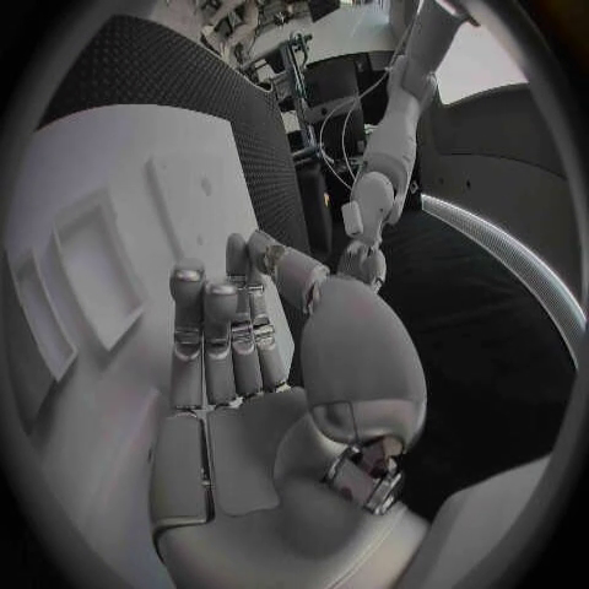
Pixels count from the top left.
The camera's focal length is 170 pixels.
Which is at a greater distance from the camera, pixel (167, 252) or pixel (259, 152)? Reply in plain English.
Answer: Pixel (259, 152) is the more distant one.
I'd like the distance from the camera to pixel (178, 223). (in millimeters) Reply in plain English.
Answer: Estimated at 118 mm.
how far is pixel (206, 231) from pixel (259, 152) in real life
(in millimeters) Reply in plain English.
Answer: Roughly 233 mm in a straight line.
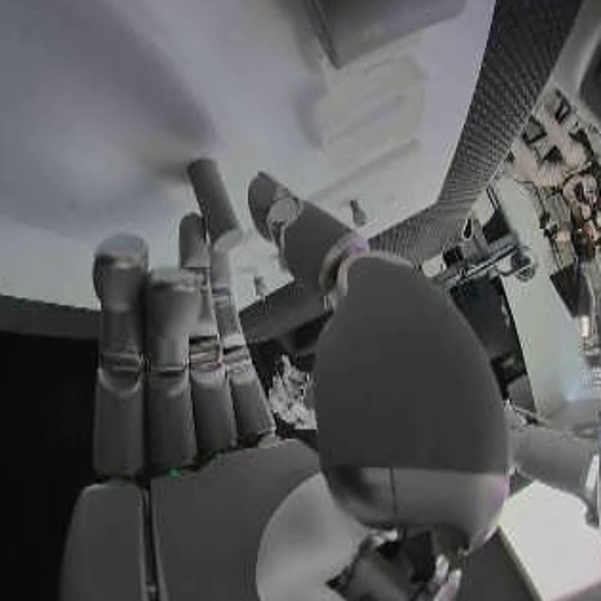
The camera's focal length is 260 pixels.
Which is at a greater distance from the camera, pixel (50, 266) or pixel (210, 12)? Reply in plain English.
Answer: Pixel (50, 266) is the more distant one.
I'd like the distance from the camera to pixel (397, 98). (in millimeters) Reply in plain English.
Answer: Estimated at 140 mm.
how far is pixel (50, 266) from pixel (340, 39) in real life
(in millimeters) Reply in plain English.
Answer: Roughly 219 mm in a straight line.
